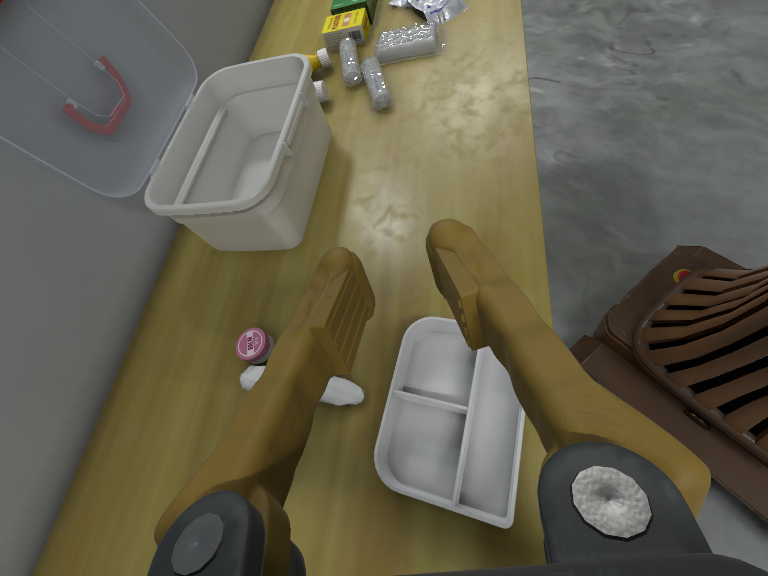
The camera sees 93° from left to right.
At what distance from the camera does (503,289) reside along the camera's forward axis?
0.093 m

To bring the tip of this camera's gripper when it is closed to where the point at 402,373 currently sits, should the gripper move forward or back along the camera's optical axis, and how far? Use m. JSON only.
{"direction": "forward", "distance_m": 0.213}

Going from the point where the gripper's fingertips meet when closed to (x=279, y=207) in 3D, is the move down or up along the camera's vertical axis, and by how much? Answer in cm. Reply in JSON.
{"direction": "up", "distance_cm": 8.7}

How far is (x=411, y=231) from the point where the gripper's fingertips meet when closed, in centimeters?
31.4

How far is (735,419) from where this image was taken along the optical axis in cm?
68.1

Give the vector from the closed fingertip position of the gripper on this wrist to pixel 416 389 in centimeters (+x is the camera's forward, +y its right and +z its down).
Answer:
(21.9, 2.6, 10.7)

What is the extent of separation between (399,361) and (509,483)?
0.135 metres

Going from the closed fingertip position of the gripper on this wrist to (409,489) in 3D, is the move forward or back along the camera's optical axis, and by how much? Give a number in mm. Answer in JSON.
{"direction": "forward", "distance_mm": 166}

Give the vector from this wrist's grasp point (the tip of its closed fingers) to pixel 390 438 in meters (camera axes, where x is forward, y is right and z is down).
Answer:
(0.202, 0.000, 0.148)

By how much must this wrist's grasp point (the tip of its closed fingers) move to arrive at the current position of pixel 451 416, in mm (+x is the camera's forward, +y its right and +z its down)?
(199, 57, 126)

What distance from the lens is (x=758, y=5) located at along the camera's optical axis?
1405mm

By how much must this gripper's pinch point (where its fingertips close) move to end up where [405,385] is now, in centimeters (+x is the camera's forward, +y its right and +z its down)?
(22.3, 1.6, 10.4)

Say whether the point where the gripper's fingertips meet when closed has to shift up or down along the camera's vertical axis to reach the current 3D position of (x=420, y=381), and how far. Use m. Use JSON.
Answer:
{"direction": "down", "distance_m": 0.099}

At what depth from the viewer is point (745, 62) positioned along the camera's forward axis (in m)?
1.306

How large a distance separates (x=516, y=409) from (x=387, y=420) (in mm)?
116

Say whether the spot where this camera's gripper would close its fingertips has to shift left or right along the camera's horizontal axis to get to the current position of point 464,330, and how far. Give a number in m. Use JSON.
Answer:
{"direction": "right", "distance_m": 0.017}

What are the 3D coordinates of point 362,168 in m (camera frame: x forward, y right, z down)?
(0.513, -0.031, -0.170)

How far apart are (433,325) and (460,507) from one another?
6.12 inches

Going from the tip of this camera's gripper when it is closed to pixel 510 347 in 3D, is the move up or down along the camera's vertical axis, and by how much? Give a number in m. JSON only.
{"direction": "down", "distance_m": 0.020}

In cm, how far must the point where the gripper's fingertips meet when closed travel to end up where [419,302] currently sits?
26.5
